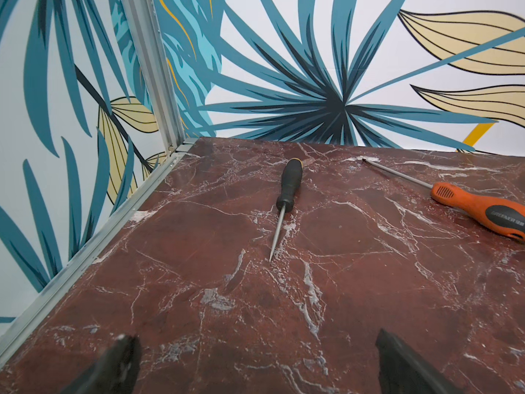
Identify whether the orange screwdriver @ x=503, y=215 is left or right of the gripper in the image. right
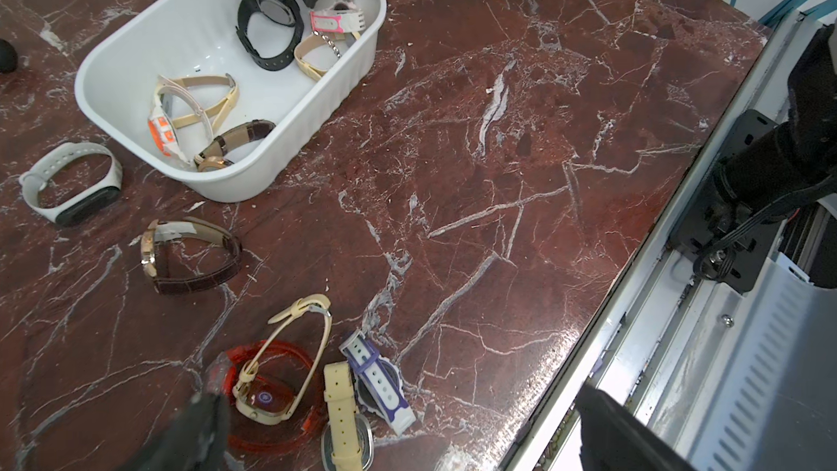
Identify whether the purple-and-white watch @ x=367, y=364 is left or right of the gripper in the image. left
